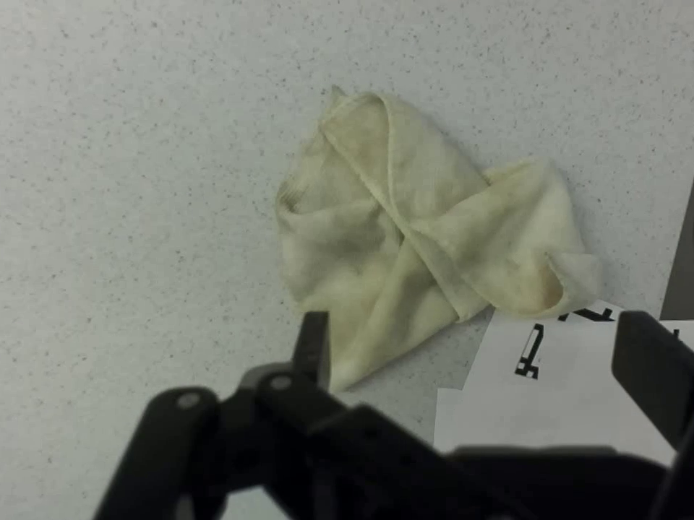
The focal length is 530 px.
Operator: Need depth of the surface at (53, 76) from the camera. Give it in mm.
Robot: 311 mm
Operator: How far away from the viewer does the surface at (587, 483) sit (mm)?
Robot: 86 mm
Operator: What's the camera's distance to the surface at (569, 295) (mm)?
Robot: 286 mm
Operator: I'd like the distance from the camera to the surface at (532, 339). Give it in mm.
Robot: 372 mm
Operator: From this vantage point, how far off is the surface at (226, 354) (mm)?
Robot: 362 mm
